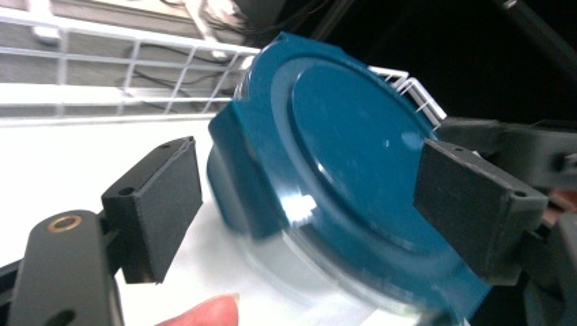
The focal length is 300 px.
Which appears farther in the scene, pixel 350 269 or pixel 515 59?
pixel 515 59

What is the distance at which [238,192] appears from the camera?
0.102 m

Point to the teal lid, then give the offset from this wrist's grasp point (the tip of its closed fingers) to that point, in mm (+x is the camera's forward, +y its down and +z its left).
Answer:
(347,163), offset (12, 5, -19)

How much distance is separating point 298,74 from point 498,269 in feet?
0.359

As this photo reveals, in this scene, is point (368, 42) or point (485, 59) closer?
point (485, 59)

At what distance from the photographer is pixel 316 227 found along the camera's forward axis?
9.3cm

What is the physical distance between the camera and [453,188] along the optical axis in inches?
3.45

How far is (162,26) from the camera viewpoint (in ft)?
4.921

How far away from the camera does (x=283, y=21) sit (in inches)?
61.99

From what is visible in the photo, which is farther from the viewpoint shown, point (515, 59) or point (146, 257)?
point (515, 59)

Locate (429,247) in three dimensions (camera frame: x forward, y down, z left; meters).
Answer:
(0.118, 0.034, -0.056)

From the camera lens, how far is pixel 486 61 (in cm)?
108.4

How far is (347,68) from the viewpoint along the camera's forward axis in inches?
6.95

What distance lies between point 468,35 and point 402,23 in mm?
254

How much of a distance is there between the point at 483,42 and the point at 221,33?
1.378m

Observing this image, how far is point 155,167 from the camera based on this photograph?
0.077 m

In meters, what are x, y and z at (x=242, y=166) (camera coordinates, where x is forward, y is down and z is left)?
(0.100, 0.001, 0.016)
